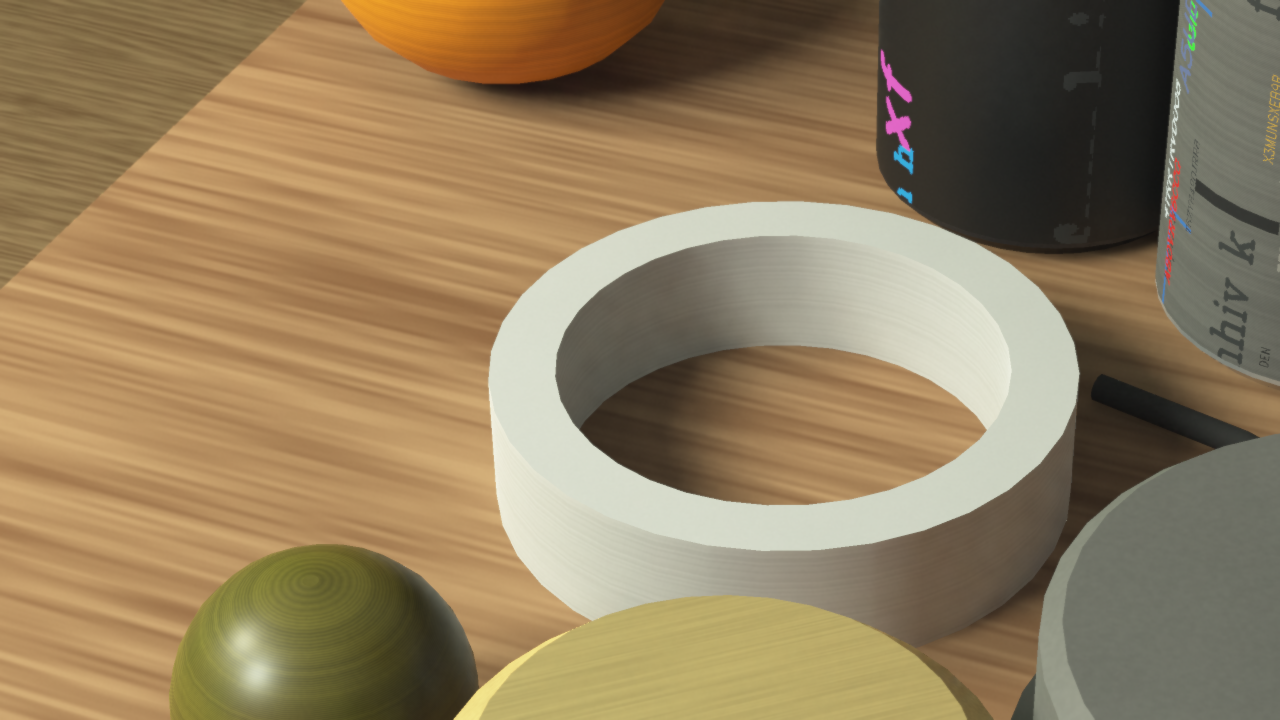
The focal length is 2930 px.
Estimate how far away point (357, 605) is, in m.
0.413
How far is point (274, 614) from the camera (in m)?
0.411
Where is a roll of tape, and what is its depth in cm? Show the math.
Pixel: (780, 296)
Endpoints: (489, 393), (1073, 442)
Size in the image = √((1073 - 489)² + (442 - 393)²) = 586 px
True size ≈ 9.6 cm
Depth = focal length × true size / size in the image = 2930 × 9.6 / 586 = 48.0 cm
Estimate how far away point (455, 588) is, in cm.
48.2
